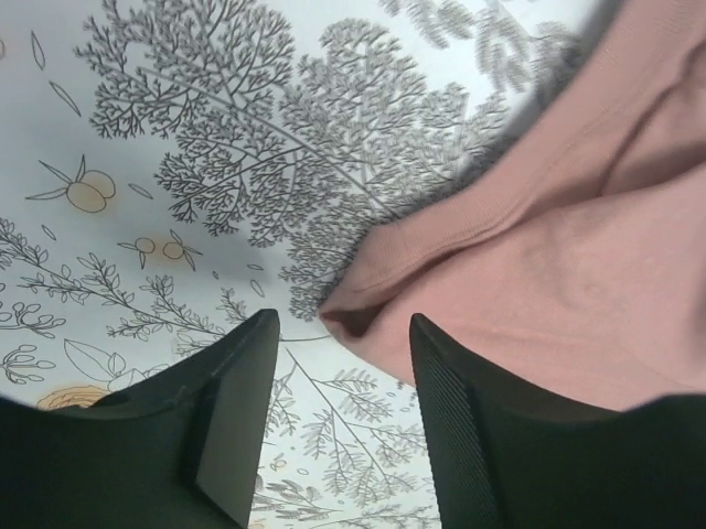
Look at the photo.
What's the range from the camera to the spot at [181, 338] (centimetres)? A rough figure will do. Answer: about 17 cm
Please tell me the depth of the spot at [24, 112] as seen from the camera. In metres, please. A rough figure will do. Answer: about 0.12 m
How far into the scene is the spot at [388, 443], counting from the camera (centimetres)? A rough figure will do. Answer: about 24 cm
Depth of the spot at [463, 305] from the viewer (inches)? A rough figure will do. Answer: about 7 in
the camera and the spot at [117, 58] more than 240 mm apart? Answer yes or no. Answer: no
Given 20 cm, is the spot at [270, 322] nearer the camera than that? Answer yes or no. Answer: yes
